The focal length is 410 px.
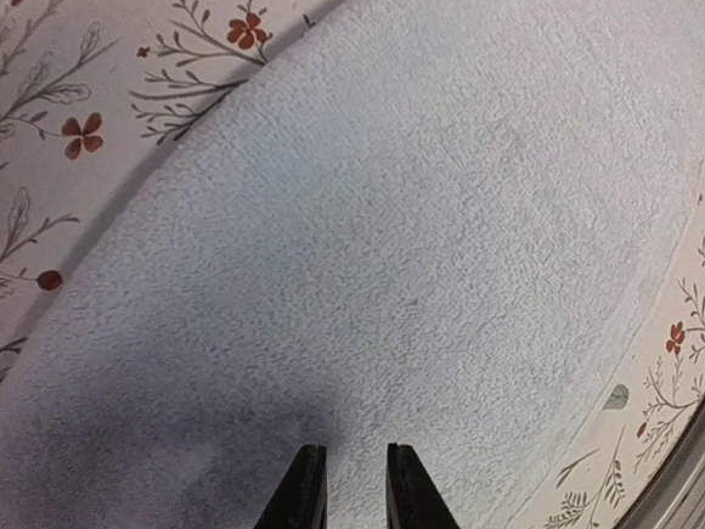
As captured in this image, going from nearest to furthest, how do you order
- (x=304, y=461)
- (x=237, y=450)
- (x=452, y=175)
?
1. (x=304, y=461)
2. (x=237, y=450)
3. (x=452, y=175)

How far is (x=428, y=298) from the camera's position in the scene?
125mm

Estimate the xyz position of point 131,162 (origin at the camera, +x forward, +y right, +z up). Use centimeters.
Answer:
(10.2, -6.1, 2.8)

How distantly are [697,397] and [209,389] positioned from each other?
0.25 metres

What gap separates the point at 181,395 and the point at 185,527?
0.146ft

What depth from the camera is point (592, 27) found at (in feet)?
0.49

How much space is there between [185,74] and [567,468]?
200 mm

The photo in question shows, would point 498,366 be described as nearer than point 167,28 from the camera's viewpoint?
No

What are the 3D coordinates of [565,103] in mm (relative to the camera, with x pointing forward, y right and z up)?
(142, 85, 64)

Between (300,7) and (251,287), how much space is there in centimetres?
8.9

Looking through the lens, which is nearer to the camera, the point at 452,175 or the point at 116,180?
the point at 116,180

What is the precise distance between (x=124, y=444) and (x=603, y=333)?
0.17m

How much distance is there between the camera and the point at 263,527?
0.200ft

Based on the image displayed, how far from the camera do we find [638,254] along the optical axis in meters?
0.15

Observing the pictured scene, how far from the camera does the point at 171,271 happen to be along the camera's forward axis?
10.4cm

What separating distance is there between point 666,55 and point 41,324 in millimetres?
311

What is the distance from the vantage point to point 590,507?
0.15m

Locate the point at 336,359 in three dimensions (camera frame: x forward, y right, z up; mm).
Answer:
(116, -5, -27)

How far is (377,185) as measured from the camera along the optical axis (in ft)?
0.40

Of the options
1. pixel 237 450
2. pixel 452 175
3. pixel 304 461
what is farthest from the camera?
pixel 452 175

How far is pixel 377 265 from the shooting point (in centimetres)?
12.0

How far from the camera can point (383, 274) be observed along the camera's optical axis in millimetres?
120
